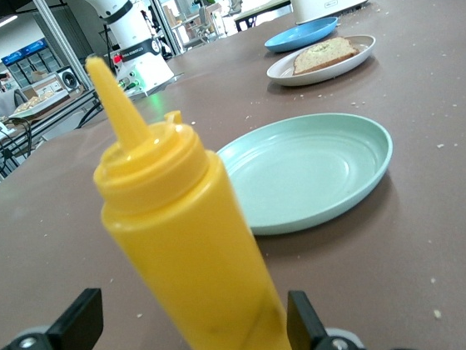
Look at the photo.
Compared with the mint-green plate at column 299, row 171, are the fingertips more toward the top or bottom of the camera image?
bottom

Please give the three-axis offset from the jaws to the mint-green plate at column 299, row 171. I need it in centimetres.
right 9.6, up 4.9 and forward 17.7

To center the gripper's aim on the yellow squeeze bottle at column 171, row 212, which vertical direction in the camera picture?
up

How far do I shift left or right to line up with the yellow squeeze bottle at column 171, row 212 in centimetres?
left 0.4

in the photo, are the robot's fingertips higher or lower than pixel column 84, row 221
lower

